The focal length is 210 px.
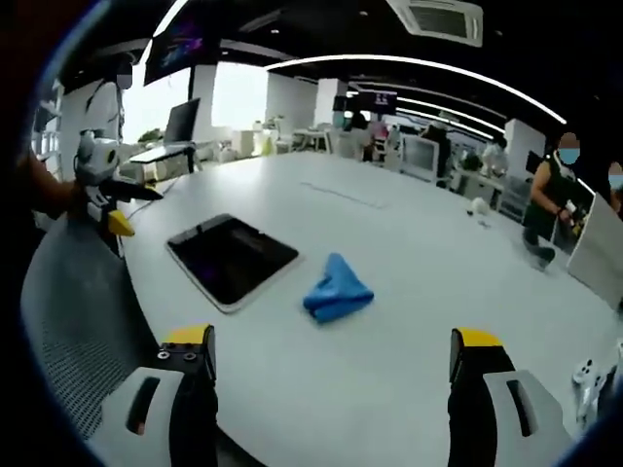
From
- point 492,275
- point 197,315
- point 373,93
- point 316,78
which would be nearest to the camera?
point 197,315

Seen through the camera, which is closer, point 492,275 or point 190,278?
point 190,278

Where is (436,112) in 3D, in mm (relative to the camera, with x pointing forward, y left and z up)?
(4697, -3404, 3831)

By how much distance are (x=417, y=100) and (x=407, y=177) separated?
604.1 centimetres

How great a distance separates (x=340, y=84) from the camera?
507.4 centimetres

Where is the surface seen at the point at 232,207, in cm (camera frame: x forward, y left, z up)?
(46.7, 22.8, 7.5)

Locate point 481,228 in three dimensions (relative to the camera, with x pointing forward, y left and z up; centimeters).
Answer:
(56.3, -54.6, 3.5)

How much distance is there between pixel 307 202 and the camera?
53.2 centimetres

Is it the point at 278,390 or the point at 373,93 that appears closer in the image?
the point at 278,390

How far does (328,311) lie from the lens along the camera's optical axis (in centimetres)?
23.1

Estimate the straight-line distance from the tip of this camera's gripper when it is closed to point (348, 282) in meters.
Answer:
0.14

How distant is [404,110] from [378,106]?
4009 mm

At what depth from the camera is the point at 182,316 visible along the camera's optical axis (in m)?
0.20

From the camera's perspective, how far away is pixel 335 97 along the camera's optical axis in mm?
3504

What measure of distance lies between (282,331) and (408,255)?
277 mm

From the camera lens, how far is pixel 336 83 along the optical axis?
5.00 m

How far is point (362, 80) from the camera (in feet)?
16.13

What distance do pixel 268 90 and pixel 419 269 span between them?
20.068 ft

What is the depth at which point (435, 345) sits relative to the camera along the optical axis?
20.9 cm

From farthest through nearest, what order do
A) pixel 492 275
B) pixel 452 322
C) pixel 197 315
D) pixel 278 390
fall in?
1. pixel 492 275
2. pixel 452 322
3. pixel 197 315
4. pixel 278 390

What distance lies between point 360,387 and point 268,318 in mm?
133

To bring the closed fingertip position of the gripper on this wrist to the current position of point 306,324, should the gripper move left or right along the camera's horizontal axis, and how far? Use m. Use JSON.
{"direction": "left", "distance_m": 0.033}

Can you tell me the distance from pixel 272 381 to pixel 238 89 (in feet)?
19.10

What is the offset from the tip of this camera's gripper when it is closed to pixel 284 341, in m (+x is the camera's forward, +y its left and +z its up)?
(0.078, 0.056, -0.059)

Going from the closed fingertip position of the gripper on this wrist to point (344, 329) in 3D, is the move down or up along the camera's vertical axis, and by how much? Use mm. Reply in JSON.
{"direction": "down", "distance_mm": 54}

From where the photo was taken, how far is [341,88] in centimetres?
517.6
